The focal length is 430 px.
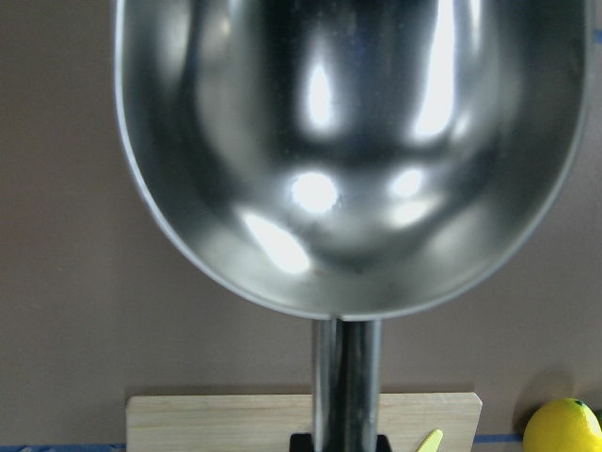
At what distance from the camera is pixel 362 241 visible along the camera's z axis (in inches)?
4.94

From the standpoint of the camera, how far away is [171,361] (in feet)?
1.240

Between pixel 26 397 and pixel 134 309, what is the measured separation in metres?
0.124

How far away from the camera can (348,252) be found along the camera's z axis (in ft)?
0.404

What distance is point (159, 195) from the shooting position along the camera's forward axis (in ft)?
0.375

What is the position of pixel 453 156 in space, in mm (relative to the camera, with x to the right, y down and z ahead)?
(46, -21, 133)

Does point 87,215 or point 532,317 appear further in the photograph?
point 532,317

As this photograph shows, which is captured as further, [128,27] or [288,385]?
[288,385]

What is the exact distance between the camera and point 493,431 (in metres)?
0.455

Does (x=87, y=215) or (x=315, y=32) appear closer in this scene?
(x=315, y=32)

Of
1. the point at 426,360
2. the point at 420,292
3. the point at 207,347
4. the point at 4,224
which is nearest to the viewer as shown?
the point at 420,292

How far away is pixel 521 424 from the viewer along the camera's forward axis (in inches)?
18.06

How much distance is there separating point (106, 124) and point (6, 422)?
275 millimetres

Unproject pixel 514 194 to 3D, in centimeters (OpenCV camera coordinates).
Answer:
(6.2, -0.9, 12.7)

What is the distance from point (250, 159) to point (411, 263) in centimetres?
5.6

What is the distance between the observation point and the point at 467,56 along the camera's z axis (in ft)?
0.429

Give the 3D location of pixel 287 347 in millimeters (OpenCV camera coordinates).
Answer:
(-13, 111, 391)

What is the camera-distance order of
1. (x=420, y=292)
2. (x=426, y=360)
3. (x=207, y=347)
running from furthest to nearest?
1. (x=426, y=360)
2. (x=207, y=347)
3. (x=420, y=292)

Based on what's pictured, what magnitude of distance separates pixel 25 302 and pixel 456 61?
0.358 metres

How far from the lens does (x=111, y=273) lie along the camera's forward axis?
34.7 cm

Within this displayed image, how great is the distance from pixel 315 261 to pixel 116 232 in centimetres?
26.2

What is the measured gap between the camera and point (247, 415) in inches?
15.22

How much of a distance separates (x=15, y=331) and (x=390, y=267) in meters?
0.351
